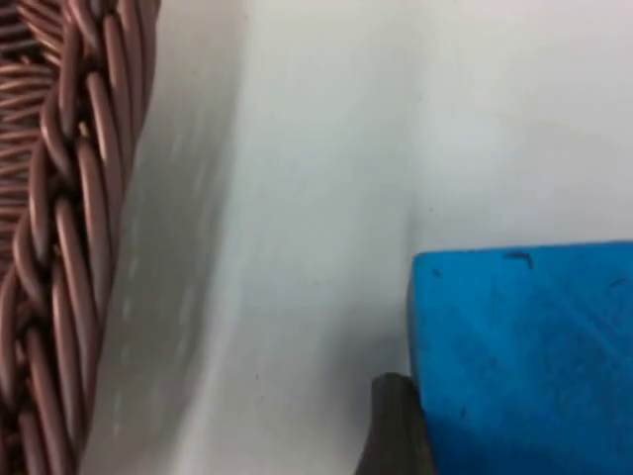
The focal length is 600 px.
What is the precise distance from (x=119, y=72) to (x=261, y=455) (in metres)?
0.10

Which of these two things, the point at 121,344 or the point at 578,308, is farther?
the point at 121,344

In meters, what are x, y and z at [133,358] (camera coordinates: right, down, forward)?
(-0.048, 0.028, 0.160)

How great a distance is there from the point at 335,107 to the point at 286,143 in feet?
0.06

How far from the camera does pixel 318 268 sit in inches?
6.26

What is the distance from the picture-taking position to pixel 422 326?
4.10 inches

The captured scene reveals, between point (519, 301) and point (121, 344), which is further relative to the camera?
point (121, 344)

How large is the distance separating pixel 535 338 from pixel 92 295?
7.3cm

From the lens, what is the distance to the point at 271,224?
163 mm

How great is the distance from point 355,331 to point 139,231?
66mm

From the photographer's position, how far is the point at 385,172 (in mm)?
162

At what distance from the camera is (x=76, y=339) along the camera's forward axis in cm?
9.5

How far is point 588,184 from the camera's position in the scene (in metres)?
0.15

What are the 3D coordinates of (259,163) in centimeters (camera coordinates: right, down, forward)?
(-1.6, -2.5, 16.8)

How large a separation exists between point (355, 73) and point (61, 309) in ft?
0.35

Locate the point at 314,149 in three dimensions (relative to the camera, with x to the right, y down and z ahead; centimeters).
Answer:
(0.0, -2.9, 16.6)

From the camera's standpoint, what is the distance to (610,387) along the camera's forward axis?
9.7 cm

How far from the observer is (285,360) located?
155mm

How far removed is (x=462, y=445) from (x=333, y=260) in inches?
2.79

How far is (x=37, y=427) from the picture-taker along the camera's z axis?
0.09 metres

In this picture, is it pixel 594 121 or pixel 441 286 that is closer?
pixel 441 286
